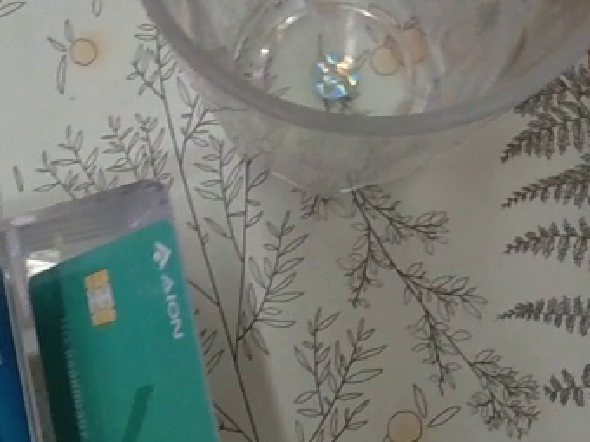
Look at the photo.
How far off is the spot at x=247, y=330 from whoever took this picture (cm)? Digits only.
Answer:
18.6
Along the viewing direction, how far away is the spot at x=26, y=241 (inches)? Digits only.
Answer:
5.3
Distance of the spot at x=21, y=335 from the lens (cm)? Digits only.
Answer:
12.8
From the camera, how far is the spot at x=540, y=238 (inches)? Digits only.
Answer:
7.6
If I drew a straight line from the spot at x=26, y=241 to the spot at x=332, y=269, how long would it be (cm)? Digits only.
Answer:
8.6
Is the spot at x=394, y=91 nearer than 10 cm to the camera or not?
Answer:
no
